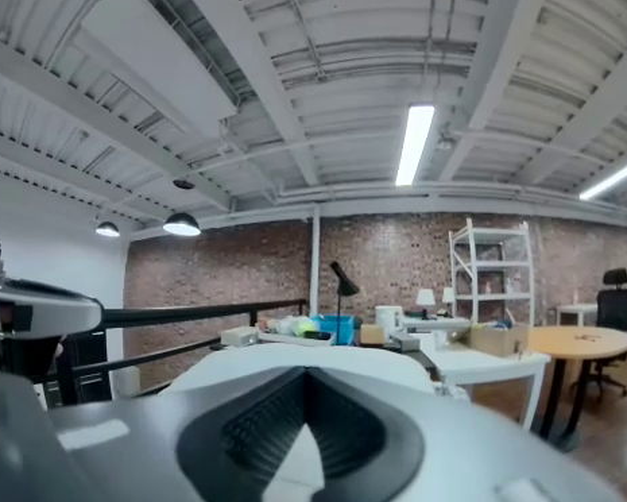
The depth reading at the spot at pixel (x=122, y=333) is 14.2 ft.
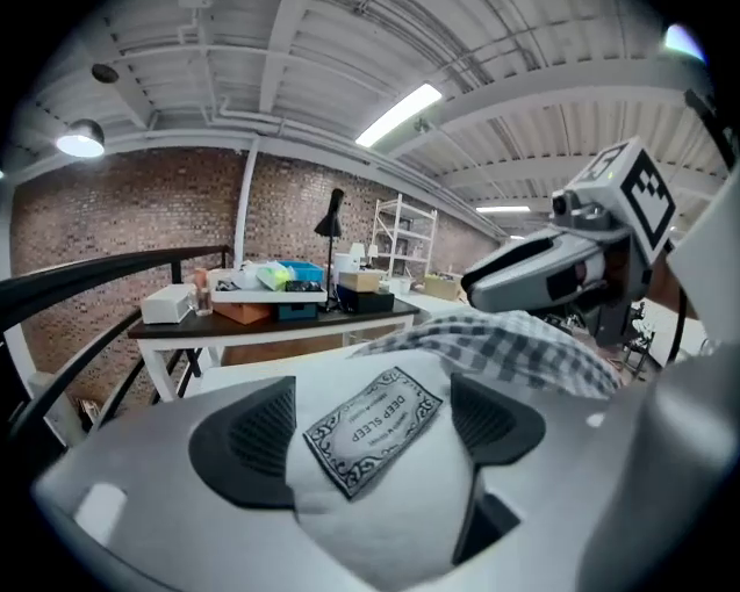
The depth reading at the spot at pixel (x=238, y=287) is 1.8 ft.
